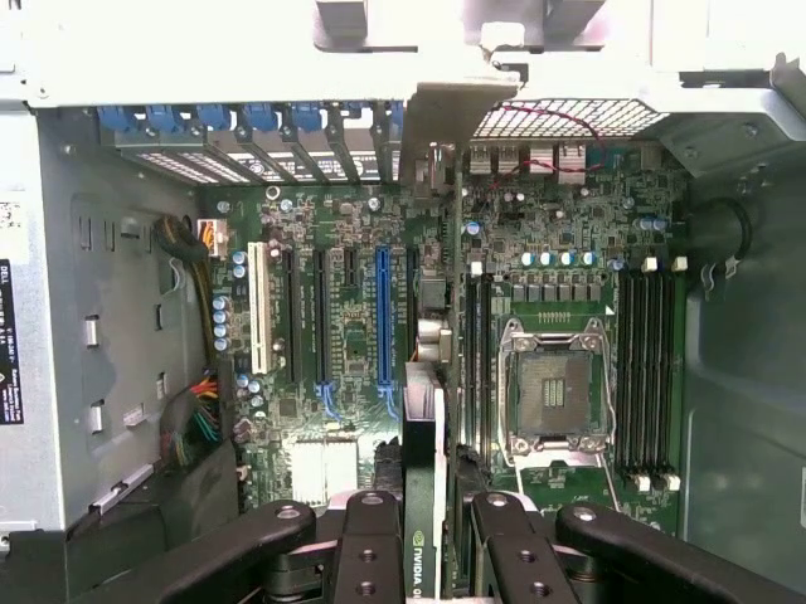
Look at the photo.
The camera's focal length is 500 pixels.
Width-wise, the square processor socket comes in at 5.0 cm.
